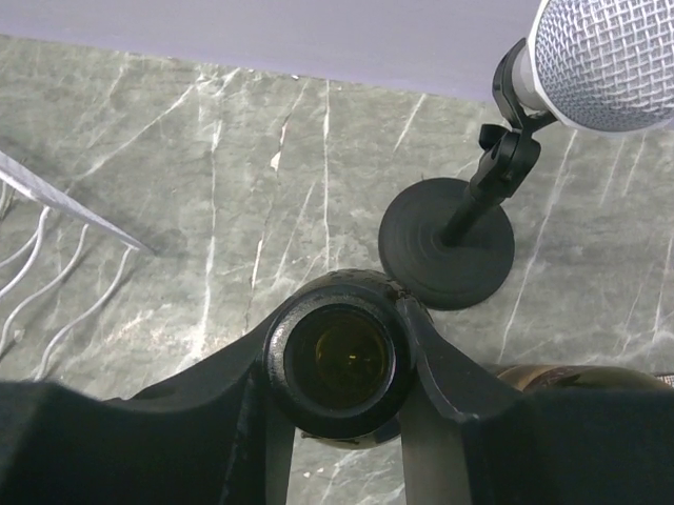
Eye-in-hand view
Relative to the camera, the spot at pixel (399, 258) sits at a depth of 376 mm.
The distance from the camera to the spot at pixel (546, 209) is 397 mm.
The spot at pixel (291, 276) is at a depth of 390 mm.
